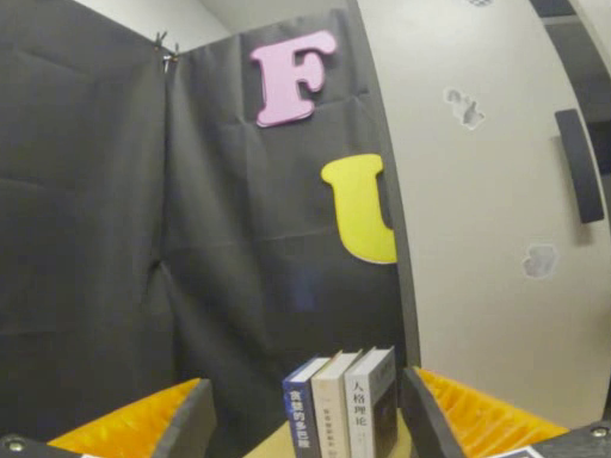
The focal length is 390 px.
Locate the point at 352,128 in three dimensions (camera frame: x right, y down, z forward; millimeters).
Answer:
(129, -308, 993)

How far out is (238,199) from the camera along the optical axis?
105.9cm

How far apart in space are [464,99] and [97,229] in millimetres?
889

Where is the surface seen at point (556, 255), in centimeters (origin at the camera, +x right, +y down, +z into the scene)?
(26.2, 3.8, 33.9)

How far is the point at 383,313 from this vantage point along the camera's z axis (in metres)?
0.93

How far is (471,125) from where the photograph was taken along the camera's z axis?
374 millimetres

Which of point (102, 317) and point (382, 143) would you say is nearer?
point (382, 143)

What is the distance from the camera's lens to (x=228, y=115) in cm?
110.2

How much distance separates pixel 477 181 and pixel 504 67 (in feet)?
0.52

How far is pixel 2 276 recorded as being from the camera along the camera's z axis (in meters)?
0.63

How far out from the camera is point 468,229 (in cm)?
37.6

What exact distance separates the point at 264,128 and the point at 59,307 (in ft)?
2.57

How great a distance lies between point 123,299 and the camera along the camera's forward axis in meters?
0.92

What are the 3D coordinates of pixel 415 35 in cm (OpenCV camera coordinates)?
(13.8, -26.8, 40.0)

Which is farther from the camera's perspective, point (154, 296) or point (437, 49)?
point (154, 296)

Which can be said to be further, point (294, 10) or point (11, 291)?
point (294, 10)

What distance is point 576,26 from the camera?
0.32m

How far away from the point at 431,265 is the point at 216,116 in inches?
36.94

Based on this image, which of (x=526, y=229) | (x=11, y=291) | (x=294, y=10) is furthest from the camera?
(x=294, y=10)

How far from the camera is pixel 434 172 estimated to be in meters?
0.39

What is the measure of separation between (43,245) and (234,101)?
0.73 meters

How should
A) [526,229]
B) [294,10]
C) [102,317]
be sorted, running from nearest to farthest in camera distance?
[526,229]
[102,317]
[294,10]

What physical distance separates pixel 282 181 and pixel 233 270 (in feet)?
1.01
